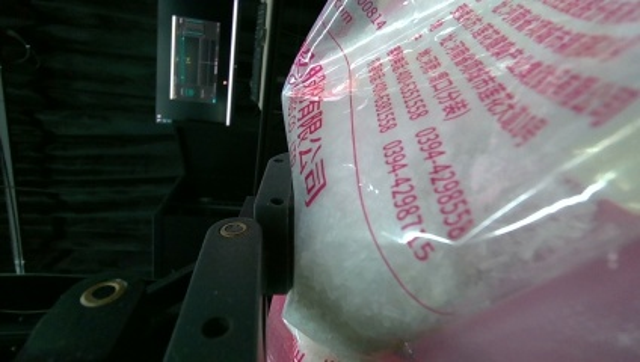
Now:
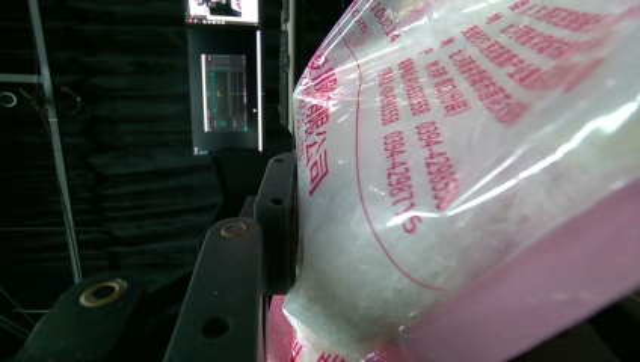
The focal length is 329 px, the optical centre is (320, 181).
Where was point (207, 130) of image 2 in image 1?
[172, 98]
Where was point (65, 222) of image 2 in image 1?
[5, 181]
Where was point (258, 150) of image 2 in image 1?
[226, 124]
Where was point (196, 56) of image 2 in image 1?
[167, 17]
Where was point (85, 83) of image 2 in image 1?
[36, 30]
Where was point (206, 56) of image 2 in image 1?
[177, 18]
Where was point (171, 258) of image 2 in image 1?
[124, 229]
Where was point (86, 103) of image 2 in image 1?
[37, 52]
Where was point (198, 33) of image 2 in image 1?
out of view
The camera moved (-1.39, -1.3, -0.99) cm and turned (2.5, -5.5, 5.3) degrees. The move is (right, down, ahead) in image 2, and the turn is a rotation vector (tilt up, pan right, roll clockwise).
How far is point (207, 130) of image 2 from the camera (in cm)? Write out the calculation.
Match in image 1: (172, 98)
Lens distortion: small
With the camera's turn undone = (172, 98) rotated by (-2.5, 5.5, -5.3) degrees = (204, 128)
Disparity in x = 204 − 207 = -3 px, too small to triangulate
Depth ≈ 165.0 cm
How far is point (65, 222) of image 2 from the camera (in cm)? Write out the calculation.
Match in image 1: (5, 181)
Lens distortion: small
With the camera's turn undone = (5, 181) rotated by (-2.5, 5.5, -5.3) degrees = (62, 220)
Disparity in x = 62 − 65 = -3 px, too small to triangulate
Depth ≈ 200.4 cm
